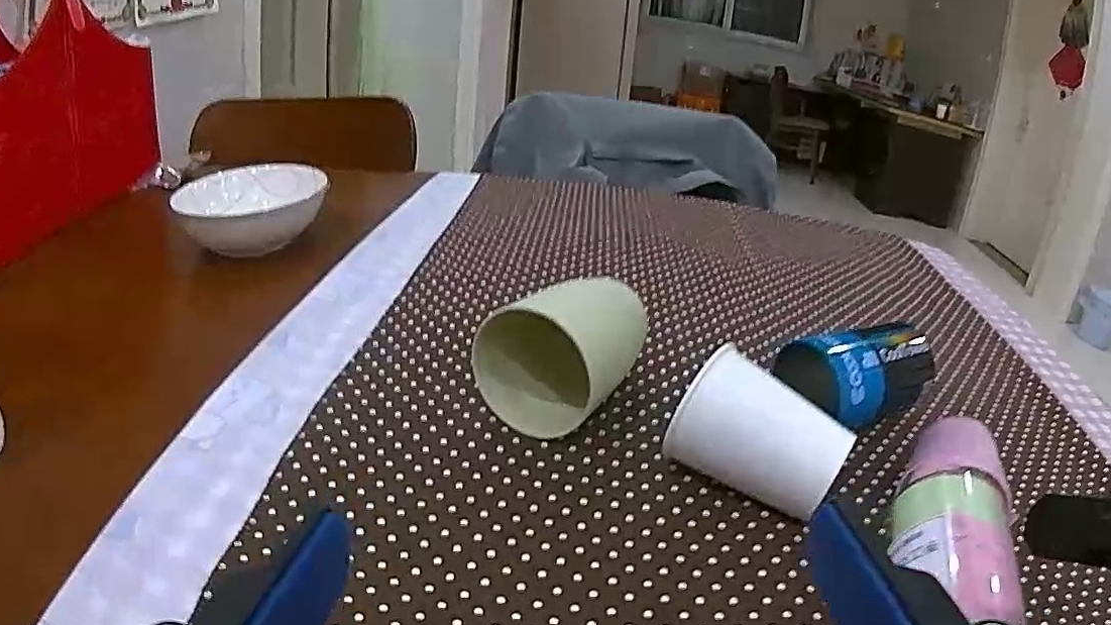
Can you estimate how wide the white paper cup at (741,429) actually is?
5.9cm

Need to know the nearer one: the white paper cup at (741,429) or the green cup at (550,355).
The white paper cup

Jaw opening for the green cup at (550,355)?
7.5cm

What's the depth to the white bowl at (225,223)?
48.9cm

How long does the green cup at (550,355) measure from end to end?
11.3cm

